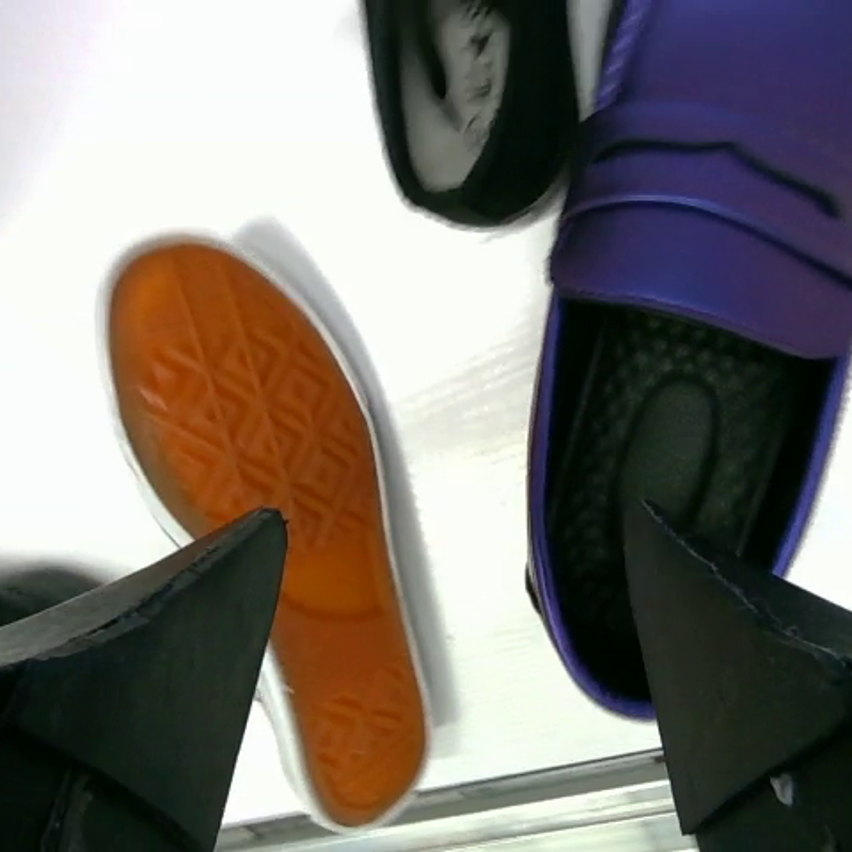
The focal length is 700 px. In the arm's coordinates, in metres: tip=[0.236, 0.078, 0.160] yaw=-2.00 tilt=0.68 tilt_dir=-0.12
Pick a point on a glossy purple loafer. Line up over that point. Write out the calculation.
Glossy purple loafer: at (712, 267)
Going straight down, the gripper lands at: (548, 401)
Error right in the picture ≈ 0.053 m
Error up in the picture ≈ 0.052 m
Picture right, in the arm's axes = (cos(yaw), sin(yaw)) = (cos(-2.00), sin(-2.00)) = (-0.416, -0.909)
Picture up, in the arm's axes = (-sin(yaw), cos(yaw)) = (0.909, -0.416)
Move = error right × picture right + error up × picture up = 0.053 × (-0.416, -0.909) + 0.052 × (0.909, -0.416) = (0.025, -0.070) m
Target = tip + move = (0.236, 0.078) + (0.025, -0.070) = (0.261, 0.008) m
Length of the move = √(0.025² + (-0.070)²) = 0.074 m
Lined up before the move (within 0.02 m)? 0.074 ≥ 0.02, so no
